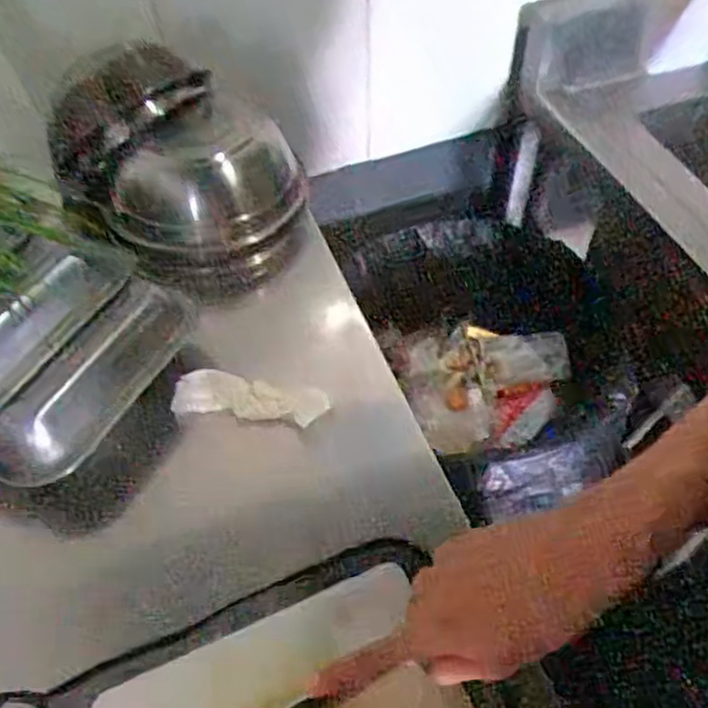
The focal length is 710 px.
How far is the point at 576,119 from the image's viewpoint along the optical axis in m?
1.032

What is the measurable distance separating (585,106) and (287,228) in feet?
1.799

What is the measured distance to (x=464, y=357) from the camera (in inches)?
45.57

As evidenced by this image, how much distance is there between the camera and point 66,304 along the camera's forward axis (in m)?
0.562

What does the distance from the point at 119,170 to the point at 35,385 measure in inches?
10.01

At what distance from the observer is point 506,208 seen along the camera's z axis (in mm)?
1116

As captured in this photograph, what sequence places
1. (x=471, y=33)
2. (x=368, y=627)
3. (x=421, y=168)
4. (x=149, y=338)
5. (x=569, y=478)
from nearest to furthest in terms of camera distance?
(x=368, y=627), (x=149, y=338), (x=569, y=478), (x=421, y=168), (x=471, y=33)

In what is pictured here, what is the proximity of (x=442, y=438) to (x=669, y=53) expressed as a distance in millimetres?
632

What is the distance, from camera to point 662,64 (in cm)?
100.8

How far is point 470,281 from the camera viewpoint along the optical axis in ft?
3.816

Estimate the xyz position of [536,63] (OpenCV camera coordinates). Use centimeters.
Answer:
(25.0, -40.0, 97.3)

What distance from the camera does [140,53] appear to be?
70.7cm

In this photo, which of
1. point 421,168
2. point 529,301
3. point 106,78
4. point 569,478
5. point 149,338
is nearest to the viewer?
point 149,338

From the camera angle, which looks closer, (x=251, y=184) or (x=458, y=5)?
(x=251, y=184)

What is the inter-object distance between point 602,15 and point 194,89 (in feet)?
1.870

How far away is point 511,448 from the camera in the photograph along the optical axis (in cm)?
105.9

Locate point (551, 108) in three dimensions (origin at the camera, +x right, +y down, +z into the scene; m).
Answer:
(0.284, -0.353, 1.016)

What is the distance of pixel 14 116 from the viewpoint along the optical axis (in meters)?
0.649

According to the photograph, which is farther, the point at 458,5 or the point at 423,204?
the point at 458,5

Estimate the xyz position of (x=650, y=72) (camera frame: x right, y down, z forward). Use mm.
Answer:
(423, -401, 1008)

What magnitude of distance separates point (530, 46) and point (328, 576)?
77.0 centimetres

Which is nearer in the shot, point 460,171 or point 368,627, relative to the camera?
point 368,627

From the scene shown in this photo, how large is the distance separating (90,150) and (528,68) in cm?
61.1
